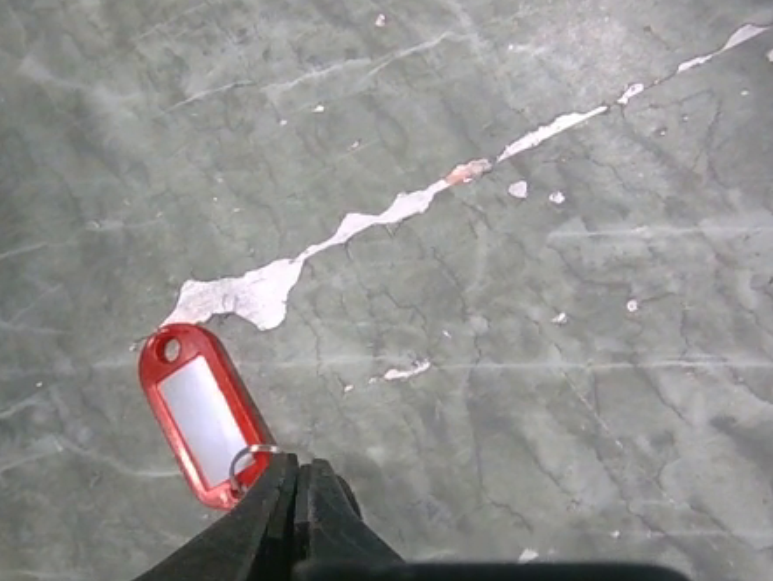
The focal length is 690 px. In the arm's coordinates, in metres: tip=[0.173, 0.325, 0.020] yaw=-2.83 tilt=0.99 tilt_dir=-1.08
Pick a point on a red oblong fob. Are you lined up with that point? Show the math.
Red oblong fob: pixel (207, 417)
Going straight down, the gripper lands at: (327, 463)
Gap right in the image: about -0.029 m
Gap up in the image: about 0.010 m
Image right, in the arm's axes = (cos(yaw), sin(yaw)) = (cos(-2.83), sin(-2.83)) = (-0.952, -0.307)
Image up, in the arm's axes = (-sin(yaw), cos(yaw)) = (0.307, -0.952)
Move = gap right * image right + gap up * image up = -0.029 * (-0.952, -0.307) + 0.010 * (0.307, -0.952) = (0.031, -0.001) m
Target = tip + move = (0.173, 0.325) + (0.031, -0.001) = (0.204, 0.324) m
Distance to move = sqrt(0.031^2 + (-0.001)^2) = 0.031 m
Lined up (within 0.02 m)? 0.031 >= 0.02, so no
